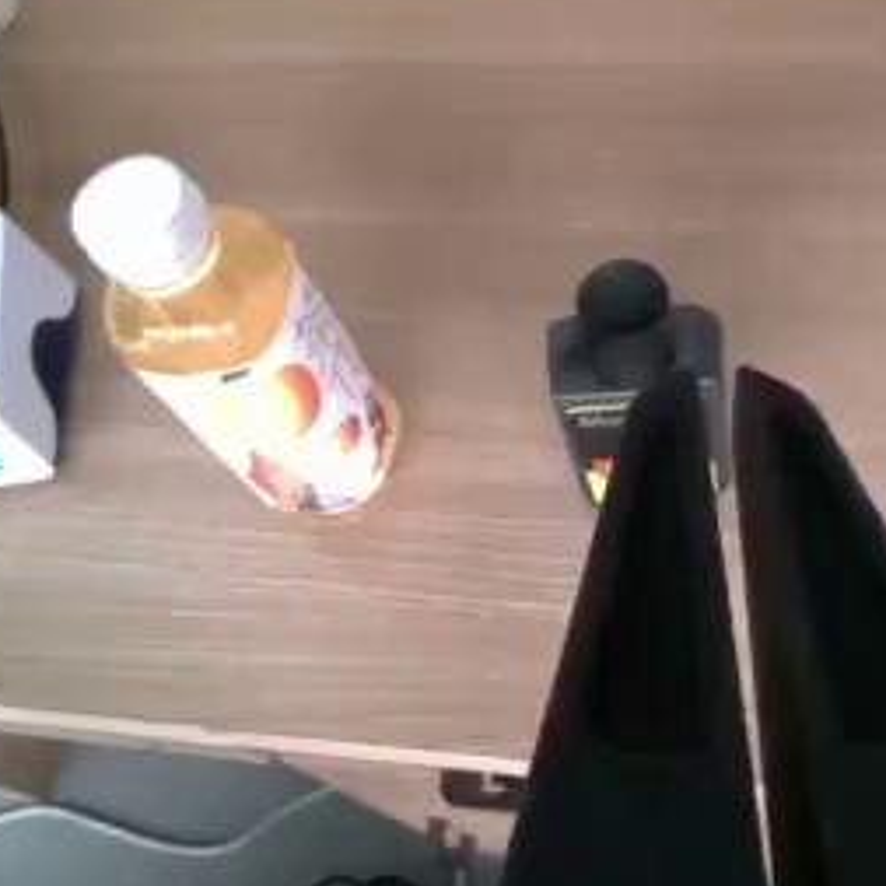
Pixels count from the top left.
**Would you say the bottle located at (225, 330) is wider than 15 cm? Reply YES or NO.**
NO

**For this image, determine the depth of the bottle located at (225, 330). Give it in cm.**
The depth is 39.7 cm.

